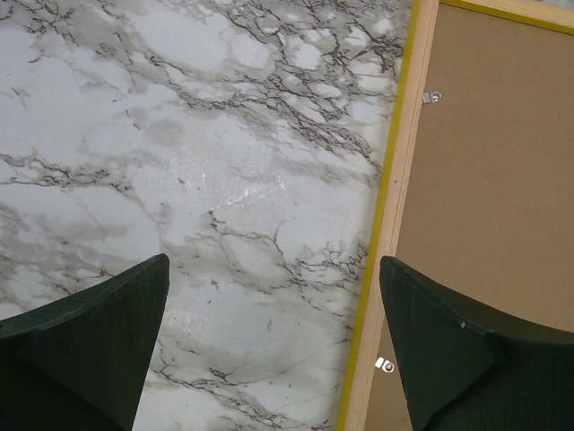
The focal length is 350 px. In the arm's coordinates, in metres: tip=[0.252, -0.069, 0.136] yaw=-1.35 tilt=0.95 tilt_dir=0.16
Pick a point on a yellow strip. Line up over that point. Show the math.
Yellow strip: pixel (347, 385)
Going straight down, the gripper lands at: (267, 255)
Offset right in the image ≈ 0.060 m
Offset up in the image ≈ -0.099 m
Image right, in the arm's axes = (cos(yaw), sin(yaw)) = (cos(-1.35), sin(-1.35)) = (0.219, -0.976)
Image up, in the arm's axes = (-sin(yaw), cos(yaw)) = (0.976, 0.219)
Move = offset right × image right + offset up × image up = 0.060 × (0.219, -0.976) + (-0.099) × (0.976, 0.219) = (-0.083, -0.080) m
Target = tip + move = (0.252, -0.069) + (-0.083, -0.080) = (0.169, -0.149) m
Length of the move = √((-0.083)² + (-0.080)²) = 0.115 m
Lined up before the move (within 0.02 m)? 0.115 ≥ 0.02, so no
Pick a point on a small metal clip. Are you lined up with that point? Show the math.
Small metal clip: pixel (429, 98)
Going straight down, the gripper lands at: (267, 255)
Offset right in the image ≈ 0.127 m
Offset up in the image ≈ 0.123 m
Image right, in the arm's axes = (cos(yaw), sin(yaw)) = (cos(-1.35), sin(-1.35)) = (0.219, -0.976)
Image up, in the arm's axes = (-sin(yaw), cos(yaw)) = (0.976, 0.219)
Move = offset right × image right + offset up × image up = 0.127 × (0.219, -0.976) + 0.123 × (0.976, 0.219) = (0.148, -0.097) m
Target = tip + move = (0.252, -0.069) + (0.148, -0.097) = (0.400, -0.166) m
Length of the move = √(0.148² + (-0.097)²) = 0.177 m
Lined up (within 0.02 m)? 0.177 ≥ 0.02, so no
